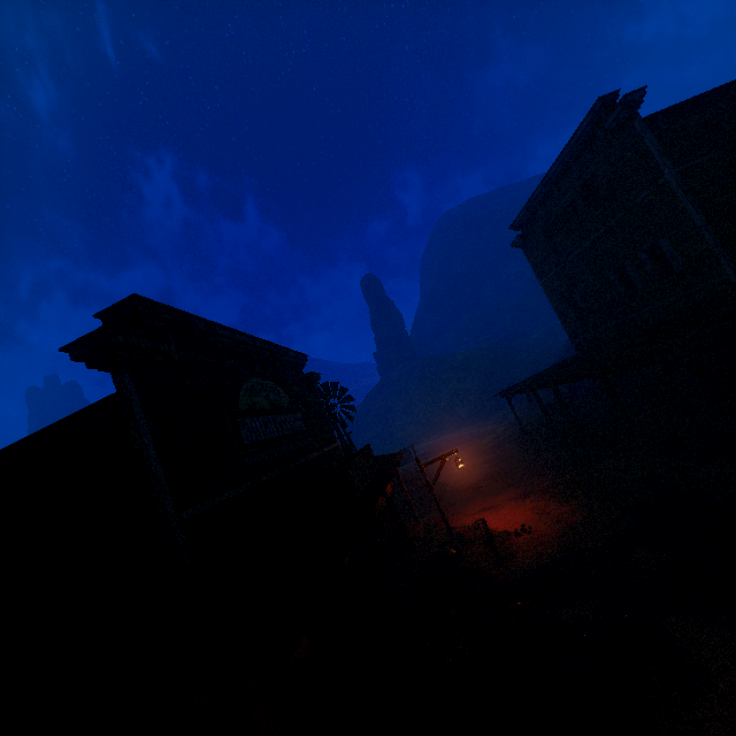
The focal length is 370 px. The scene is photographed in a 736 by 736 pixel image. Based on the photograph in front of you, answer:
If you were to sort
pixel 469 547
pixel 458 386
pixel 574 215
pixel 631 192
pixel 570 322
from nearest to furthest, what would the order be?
pixel 469 547
pixel 631 192
pixel 574 215
pixel 570 322
pixel 458 386

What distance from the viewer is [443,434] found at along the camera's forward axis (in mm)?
52250

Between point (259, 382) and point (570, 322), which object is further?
point (570, 322)

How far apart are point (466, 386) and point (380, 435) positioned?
21.8 metres

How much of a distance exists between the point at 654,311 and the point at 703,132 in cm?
645

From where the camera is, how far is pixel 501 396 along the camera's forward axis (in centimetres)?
2498

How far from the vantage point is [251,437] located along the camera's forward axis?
8914 mm

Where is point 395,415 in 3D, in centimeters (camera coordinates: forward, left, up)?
(7150, -525, -927)

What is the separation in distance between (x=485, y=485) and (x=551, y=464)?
3370 millimetres

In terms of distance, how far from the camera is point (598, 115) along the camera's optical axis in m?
14.2

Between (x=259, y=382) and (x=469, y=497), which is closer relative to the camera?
(x=259, y=382)

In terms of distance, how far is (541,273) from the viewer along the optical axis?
72.6 ft

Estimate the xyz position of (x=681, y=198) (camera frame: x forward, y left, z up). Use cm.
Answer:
(1270, -1082, 586)

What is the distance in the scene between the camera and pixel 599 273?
17.7 meters

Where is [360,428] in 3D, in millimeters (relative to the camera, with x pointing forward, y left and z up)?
(79375, 1612, -13022)

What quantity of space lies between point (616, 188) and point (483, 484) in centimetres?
1477

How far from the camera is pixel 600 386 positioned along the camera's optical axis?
21156 millimetres

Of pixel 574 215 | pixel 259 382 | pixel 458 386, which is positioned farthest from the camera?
pixel 458 386

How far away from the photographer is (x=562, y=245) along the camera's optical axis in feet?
63.5

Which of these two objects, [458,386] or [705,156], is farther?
[458,386]

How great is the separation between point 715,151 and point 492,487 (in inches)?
619

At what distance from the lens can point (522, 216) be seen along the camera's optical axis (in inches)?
836

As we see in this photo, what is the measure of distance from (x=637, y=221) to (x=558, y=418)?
12425 millimetres
